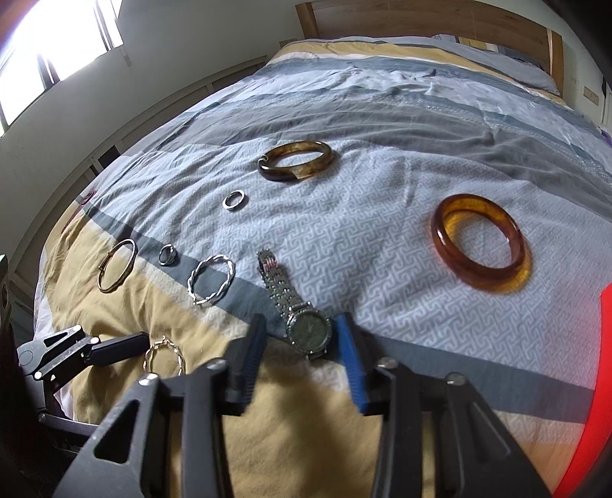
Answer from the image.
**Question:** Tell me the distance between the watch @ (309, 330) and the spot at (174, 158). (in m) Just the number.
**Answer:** 0.378

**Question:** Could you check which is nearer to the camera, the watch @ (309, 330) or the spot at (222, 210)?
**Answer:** watch @ (309, 330)

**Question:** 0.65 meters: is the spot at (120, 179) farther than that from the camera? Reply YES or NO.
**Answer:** NO

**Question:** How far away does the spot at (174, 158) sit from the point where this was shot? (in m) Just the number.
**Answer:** 0.334

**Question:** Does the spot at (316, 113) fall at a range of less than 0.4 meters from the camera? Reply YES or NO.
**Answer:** YES

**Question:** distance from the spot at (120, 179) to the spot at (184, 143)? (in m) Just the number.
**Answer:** 0.166

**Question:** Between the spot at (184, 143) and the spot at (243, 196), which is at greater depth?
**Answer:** spot at (184, 143)

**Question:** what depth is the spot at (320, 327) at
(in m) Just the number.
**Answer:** 0.110

